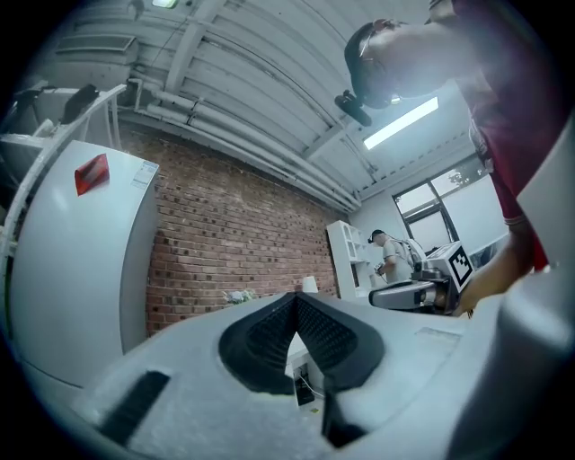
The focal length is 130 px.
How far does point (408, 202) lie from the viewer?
2.447 meters

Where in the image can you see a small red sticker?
[92, 172]

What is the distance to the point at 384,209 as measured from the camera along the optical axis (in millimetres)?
2644

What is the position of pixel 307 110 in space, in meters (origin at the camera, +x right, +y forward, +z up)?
(0.208, 1.340, 1.464)

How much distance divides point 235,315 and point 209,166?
1.571 meters

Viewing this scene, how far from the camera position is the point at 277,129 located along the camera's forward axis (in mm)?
1552

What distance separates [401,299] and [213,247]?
45.78 inches

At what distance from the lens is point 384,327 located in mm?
54

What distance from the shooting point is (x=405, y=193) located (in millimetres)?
2498

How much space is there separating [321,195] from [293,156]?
1083 mm

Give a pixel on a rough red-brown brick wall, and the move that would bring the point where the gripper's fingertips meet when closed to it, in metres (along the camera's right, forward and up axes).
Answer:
[234, 242], offset (-0.509, 1.036, -0.061)

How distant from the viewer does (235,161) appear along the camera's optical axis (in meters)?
1.484

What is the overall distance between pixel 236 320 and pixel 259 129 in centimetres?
201.9

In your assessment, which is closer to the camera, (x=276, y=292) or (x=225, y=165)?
(x=276, y=292)

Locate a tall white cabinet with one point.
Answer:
[72,252]

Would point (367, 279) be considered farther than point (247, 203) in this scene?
Yes

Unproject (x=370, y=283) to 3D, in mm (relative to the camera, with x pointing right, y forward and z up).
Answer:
(1408, 2099, -957)

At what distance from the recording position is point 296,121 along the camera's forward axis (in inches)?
58.09

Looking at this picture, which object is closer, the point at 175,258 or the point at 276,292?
the point at 175,258

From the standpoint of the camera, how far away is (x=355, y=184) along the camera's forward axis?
2.769 meters
